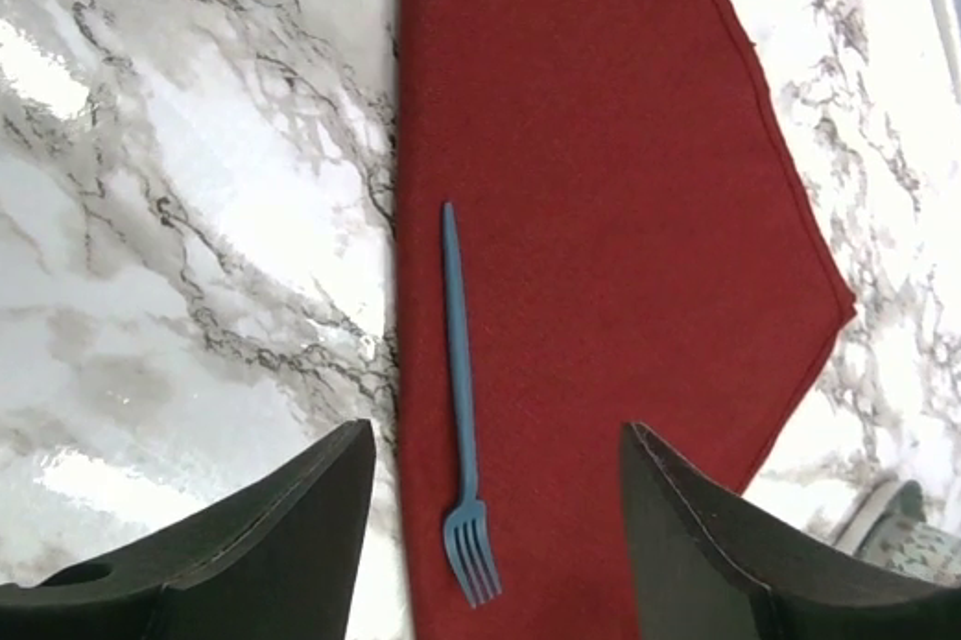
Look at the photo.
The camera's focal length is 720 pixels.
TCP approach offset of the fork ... 0.066 meters
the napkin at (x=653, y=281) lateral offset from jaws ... right 0.071 meters
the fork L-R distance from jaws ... left 0.020 meters
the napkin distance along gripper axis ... 0.175 meters
